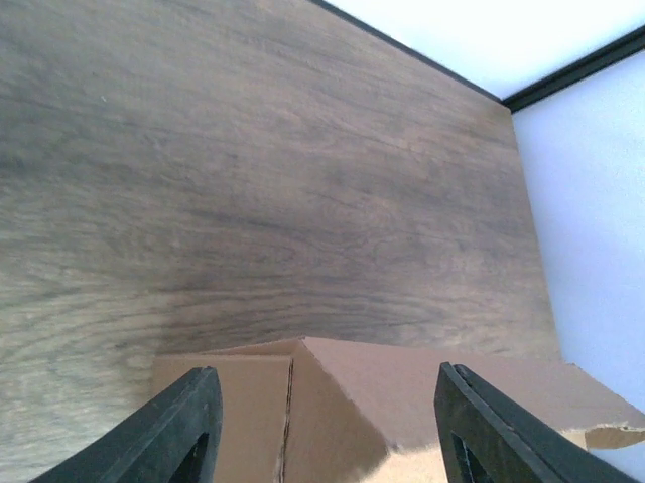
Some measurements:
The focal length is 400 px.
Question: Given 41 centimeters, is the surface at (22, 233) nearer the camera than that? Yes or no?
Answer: Yes.

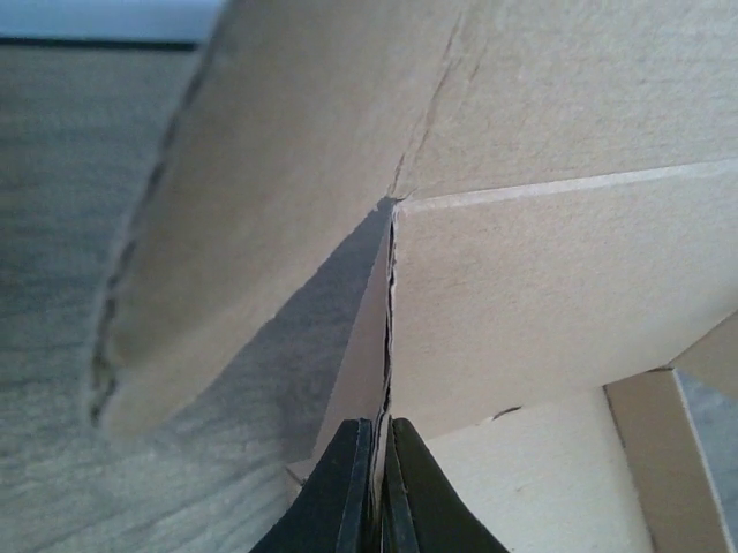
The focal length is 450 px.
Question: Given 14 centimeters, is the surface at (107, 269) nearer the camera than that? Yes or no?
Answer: No.

